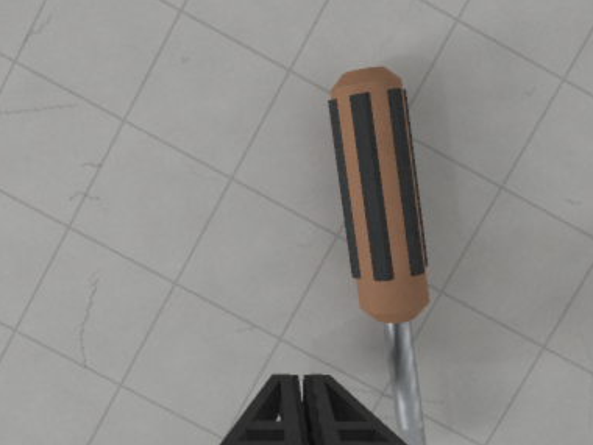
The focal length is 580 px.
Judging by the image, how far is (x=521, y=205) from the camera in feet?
0.438

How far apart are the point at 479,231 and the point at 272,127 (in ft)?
0.172

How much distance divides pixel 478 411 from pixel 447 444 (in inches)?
0.41

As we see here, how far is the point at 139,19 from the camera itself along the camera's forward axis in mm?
123

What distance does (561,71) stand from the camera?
130 mm

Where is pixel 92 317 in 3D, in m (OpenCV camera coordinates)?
(-0.046, 0.022, 0.130)

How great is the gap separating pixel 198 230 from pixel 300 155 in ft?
0.093

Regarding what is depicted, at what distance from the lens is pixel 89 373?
0.433 ft

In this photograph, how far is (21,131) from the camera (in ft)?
0.408

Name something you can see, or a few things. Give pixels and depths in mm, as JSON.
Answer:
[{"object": "screwdriver", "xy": [384, 224], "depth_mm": 116}]

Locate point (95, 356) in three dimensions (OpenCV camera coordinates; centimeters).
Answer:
(-4.6, 3.1, 13.2)

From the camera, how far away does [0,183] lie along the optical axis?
0.411 feet

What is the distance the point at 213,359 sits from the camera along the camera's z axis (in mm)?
133

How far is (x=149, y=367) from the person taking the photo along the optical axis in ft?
0.436
